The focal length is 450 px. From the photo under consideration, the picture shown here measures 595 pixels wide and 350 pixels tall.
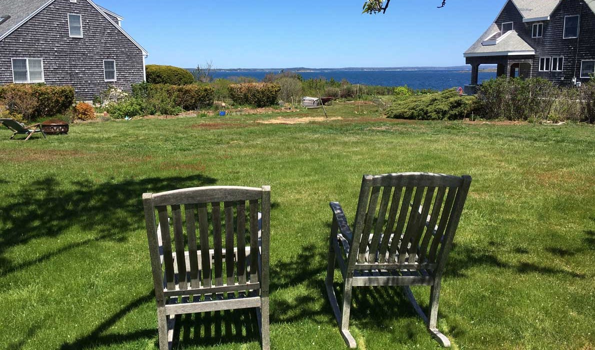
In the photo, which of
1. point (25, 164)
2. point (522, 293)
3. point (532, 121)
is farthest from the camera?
point (532, 121)

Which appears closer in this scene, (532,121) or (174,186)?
(174,186)

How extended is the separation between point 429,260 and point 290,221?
3.16 m

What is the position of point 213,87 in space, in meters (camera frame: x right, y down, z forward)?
(-6.19, -6.49, 33.44)

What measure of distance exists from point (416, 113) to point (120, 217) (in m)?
19.6

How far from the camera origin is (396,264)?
11.6 feet

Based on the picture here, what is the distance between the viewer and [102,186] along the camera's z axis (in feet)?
27.3

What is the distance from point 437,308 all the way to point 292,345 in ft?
3.94

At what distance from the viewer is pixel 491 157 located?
1133 centimetres

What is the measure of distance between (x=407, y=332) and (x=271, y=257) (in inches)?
79.2

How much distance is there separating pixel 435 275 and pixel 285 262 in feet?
6.39

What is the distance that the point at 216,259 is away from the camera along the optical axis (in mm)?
3137

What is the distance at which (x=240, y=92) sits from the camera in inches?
1236

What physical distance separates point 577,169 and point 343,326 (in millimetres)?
8314

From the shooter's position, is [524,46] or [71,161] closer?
[71,161]

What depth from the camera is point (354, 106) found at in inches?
1287

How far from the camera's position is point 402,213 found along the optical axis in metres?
3.34

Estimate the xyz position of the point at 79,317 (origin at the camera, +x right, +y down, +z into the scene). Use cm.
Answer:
(-187, 122, 388)

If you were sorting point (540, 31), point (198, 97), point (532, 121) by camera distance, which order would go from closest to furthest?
1. point (532, 121)
2. point (198, 97)
3. point (540, 31)

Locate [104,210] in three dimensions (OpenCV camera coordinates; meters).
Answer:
(-2.97, 0.55, 6.96)

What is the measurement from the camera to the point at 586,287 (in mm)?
4391

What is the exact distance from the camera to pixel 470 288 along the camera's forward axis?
4395 mm

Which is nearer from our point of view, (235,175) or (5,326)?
(5,326)
